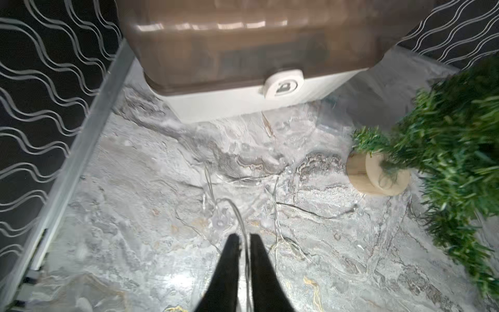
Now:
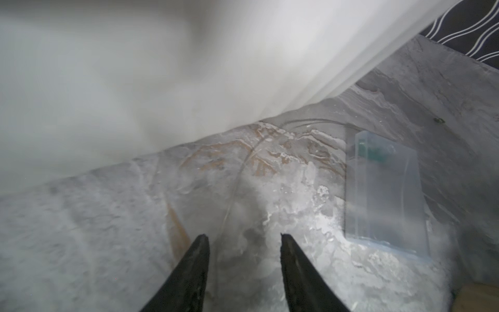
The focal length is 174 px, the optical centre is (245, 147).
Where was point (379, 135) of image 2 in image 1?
[339, 99]
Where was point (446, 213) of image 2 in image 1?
[361, 129]
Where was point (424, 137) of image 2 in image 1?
[361, 100]
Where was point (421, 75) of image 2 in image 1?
[369, 70]
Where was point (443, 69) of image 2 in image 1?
[385, 66]
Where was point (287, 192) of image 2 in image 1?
[299, 116]
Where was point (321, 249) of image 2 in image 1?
[309, 133]
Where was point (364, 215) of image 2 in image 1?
[326, 125]
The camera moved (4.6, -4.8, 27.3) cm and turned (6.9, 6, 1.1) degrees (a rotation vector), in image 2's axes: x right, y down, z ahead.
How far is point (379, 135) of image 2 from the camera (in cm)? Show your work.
Same point in image 1: (339, 99)
Lens distortion: small
Corrected for the turn = (339, 99) rotated by (-6.9, -6, -1.1) degrees = (314, 121)
Shift in x = 314 - 379 = -65 px
Pixels from centre = 314 - 245 = 69 px
Depth = (focal length × move right - pixels from centre × move ahead) / shift = (174 × 4.6 - 69 × 27.3) / (-65) = (800.4 - 1883.7) / (-65) = -1083.3 / (-65) = 16.7 cm
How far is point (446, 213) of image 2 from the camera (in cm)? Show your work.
Same point in image 1: (361, 129)
Lens distortion: small
Corrected for the turn = (361, 129) rotated by (-6.9, -6, -1.1) degrees = (336, 149)
Shift in x = 336 - 446 = -110 px
Pixels from centre = 336 - 245 = 91 px
Depth = (focal length × move right - pixels from centre × move ahead) / shift = (174 × 4.6 - 91 × 27.3) / (-110) = (800.4 - 2484.3) / (-110) = -1683.9 / (-110) = 15.3 cm
